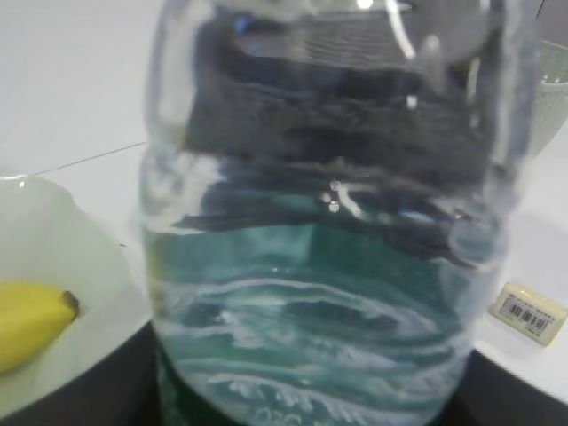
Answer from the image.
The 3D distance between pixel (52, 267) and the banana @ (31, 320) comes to 3.6 cm.
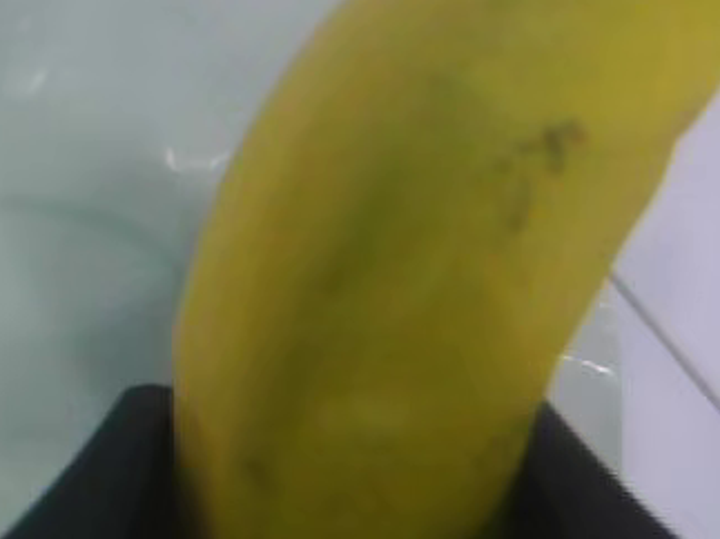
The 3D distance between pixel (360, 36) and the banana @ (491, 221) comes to 2.1 cm.
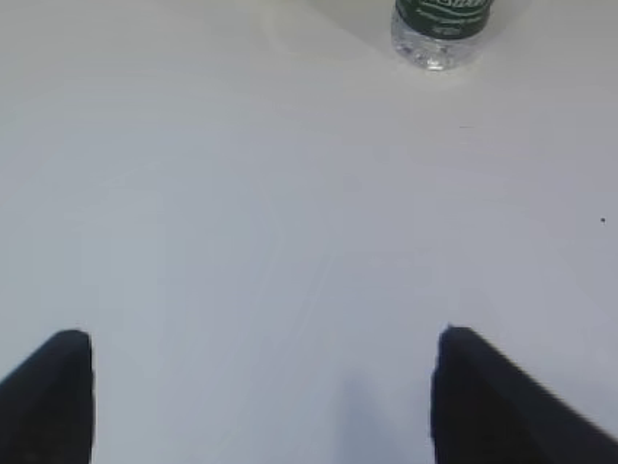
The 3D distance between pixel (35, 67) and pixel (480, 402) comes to 41.7 cm.
